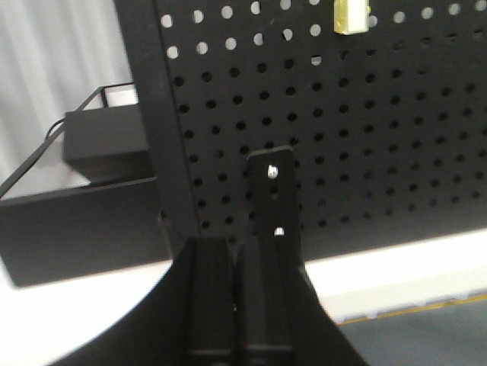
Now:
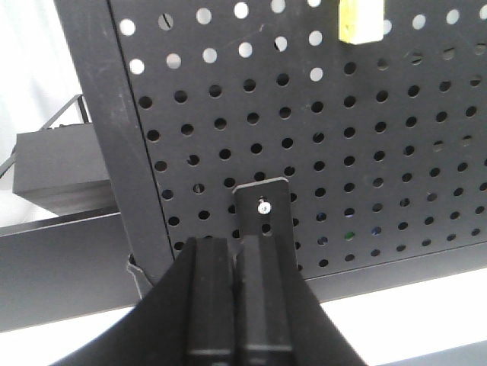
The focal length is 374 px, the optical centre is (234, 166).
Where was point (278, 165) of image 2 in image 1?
[285, 136]
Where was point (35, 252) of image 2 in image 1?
[80, 212]
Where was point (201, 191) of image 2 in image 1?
[220, 156]
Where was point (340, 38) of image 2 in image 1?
[335, 30]
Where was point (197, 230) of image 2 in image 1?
[216, 191]
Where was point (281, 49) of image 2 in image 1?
[287, 39]
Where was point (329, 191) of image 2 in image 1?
[326, 159]
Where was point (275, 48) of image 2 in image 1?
[282, 38]
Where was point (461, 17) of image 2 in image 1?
[434, 13]
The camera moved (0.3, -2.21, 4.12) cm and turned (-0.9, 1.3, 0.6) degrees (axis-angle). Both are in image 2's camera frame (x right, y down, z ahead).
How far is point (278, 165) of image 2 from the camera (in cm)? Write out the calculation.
In image 1: (285, 136)
Lens distortion: small
Corrected for the turn = (285, 136) rotated by (0.9, -1.3, -0.6) degrees = (276, 130)
Parallax in y = 130 - 165 = -35 px
Pixels from centre = 130 - 166 = -36 px
Depth = (focal length · move down - pixels from centre · move ahead) / parallax = (374 · (-2.21) - (-36) · 4.12) / (-35) = (-826.54 - (-148.32)) / (-35) = -678.22 / (-35) = 19.4 cm
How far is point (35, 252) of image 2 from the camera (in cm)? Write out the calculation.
In image 1: (80, 212)
Lens distortion: small
Corrected for the turn = (80, 212) rotated by (0.9, -1.3, -0.6) degrees = (71, 208)
Parallax in y = 208 - 252 = -44 px
Pixels from centre = 208 - 166 = 42 px
Depth = (focal length · move down - pixels from centre · move ahead) / parallax = (374 · (-2.21) - 42 · 4.12) / (-44) = (-826.54 - 173.04) / (-44) = -999.58 / (-44) = 22.7 cm
